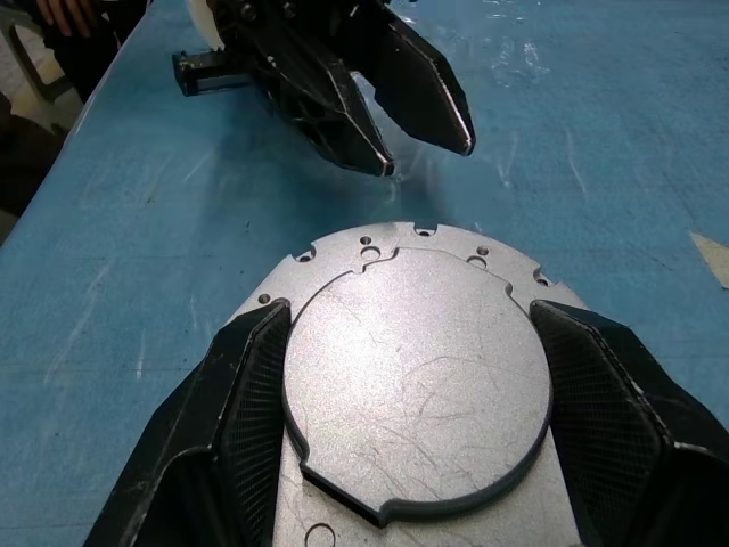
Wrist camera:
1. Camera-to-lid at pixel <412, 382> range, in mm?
83 mm
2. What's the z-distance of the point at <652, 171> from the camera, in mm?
197 mm
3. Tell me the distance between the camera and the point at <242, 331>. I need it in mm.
82 mm
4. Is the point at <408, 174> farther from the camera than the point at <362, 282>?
yes
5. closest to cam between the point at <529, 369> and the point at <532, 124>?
the point at <529, 369>
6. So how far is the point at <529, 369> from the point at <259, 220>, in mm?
124 mm
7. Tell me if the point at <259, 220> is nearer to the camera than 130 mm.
no
